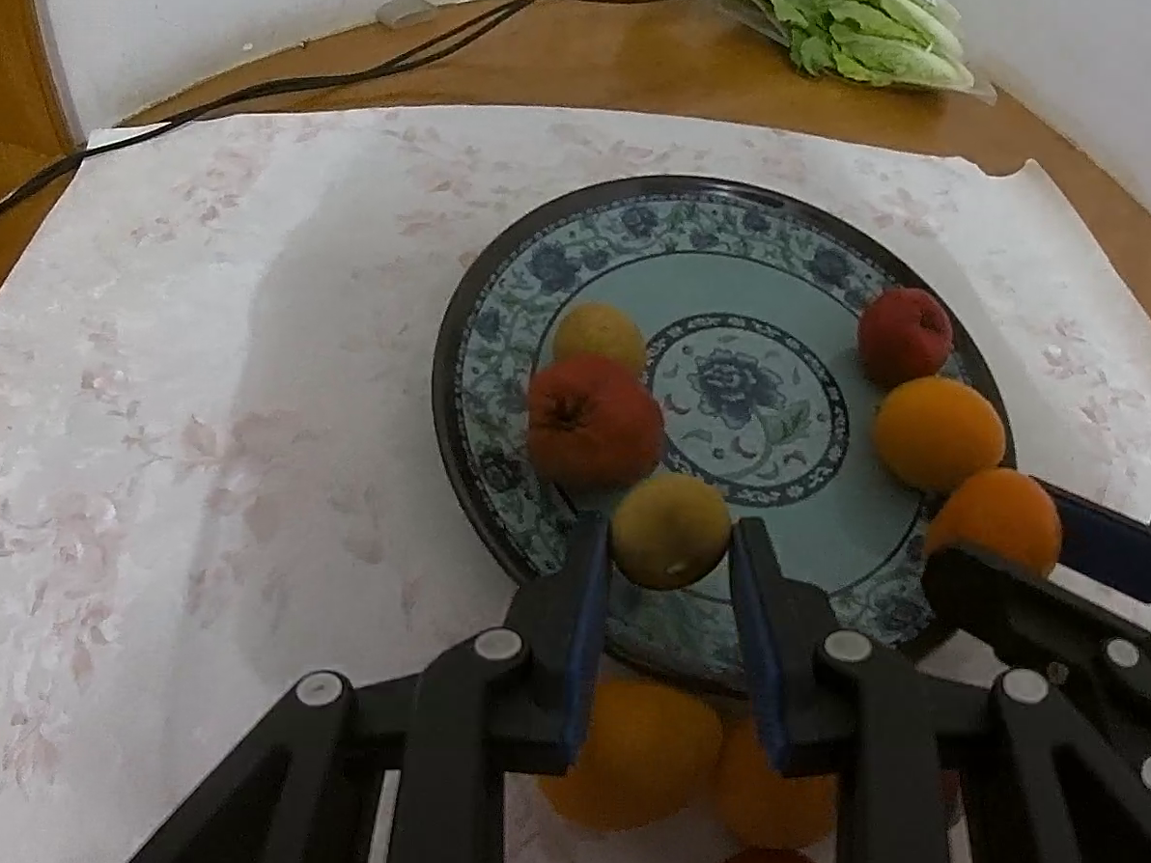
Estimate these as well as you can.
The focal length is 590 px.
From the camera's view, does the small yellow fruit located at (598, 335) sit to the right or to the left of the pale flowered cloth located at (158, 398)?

right

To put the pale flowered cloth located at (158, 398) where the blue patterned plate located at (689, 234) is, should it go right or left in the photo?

right

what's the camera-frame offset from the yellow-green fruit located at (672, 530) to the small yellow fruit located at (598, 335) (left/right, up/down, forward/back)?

left by 18mm, then up by 40mm, then forward by 40mm

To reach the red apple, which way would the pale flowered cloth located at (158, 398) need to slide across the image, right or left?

right

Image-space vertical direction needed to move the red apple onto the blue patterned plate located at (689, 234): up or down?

up

